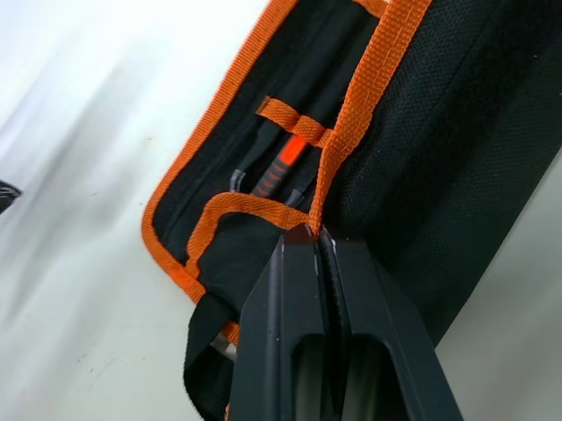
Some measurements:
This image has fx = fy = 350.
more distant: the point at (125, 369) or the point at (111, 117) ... The point at (111, 117).
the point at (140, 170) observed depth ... 0.214 metres.
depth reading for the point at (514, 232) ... 0.105 metres.
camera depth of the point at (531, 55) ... 0.097 metres.
